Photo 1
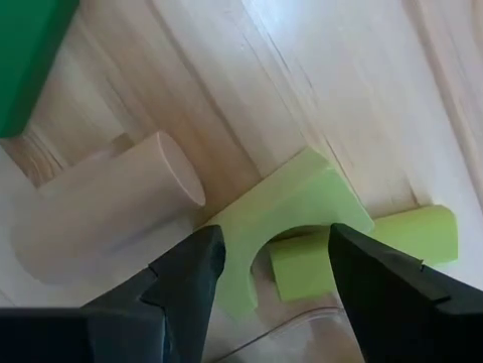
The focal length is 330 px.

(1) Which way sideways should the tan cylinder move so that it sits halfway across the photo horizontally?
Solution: Right
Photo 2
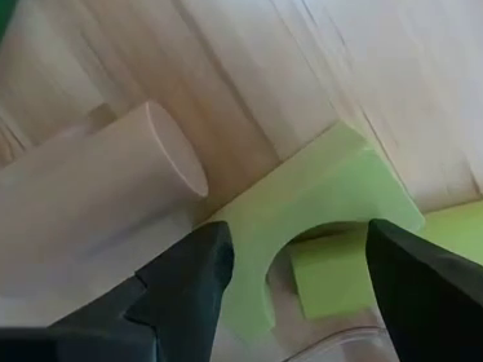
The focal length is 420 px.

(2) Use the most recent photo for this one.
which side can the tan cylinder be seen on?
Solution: Left
